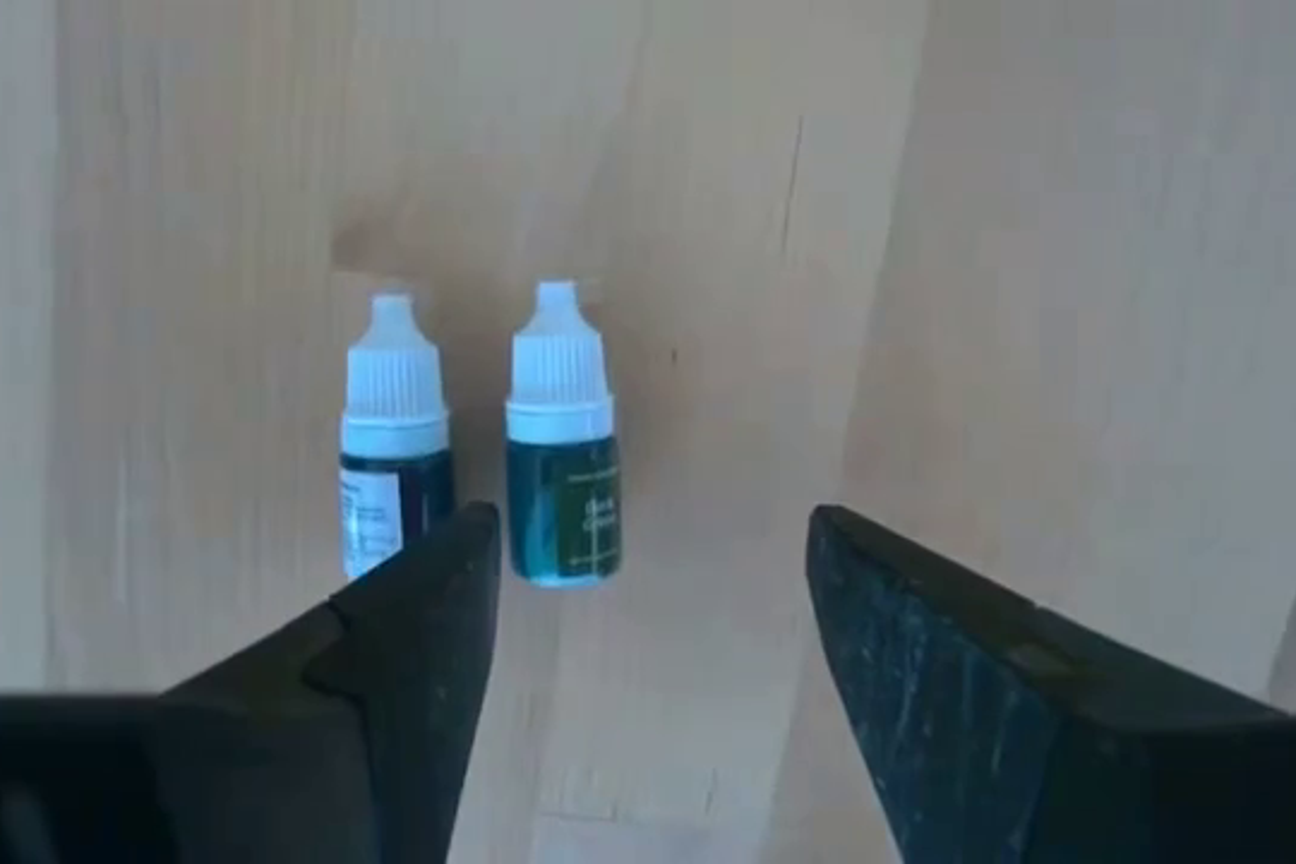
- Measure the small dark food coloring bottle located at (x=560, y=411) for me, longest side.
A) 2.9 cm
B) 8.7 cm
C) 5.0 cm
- C)
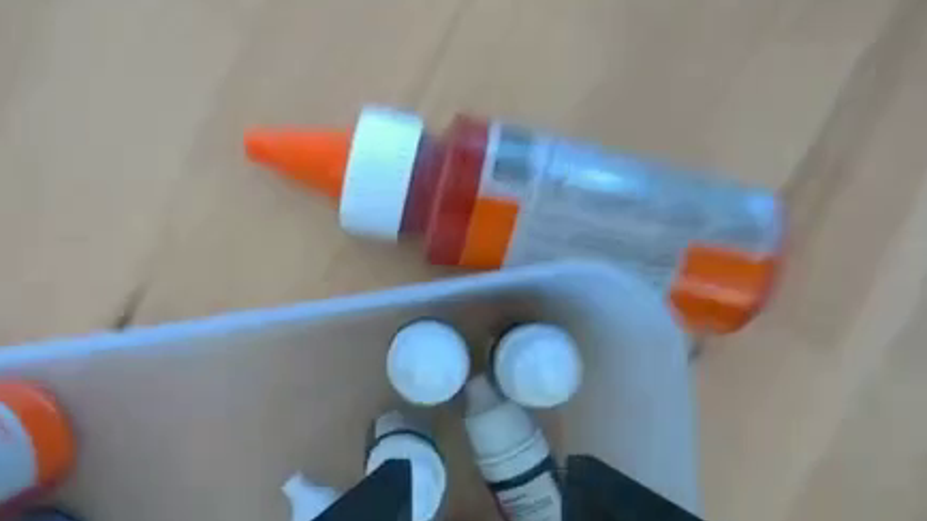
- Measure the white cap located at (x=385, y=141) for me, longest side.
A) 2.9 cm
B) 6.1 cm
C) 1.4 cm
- A)
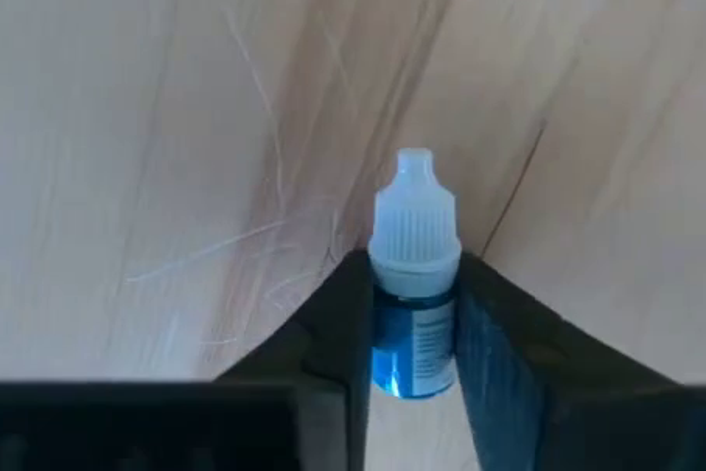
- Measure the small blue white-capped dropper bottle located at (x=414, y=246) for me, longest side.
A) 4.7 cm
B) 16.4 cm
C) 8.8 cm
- A)
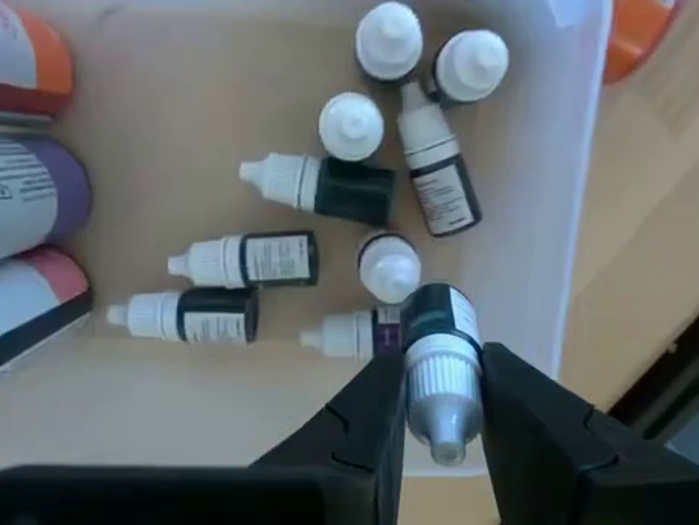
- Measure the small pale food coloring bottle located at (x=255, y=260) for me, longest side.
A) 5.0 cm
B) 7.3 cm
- A)
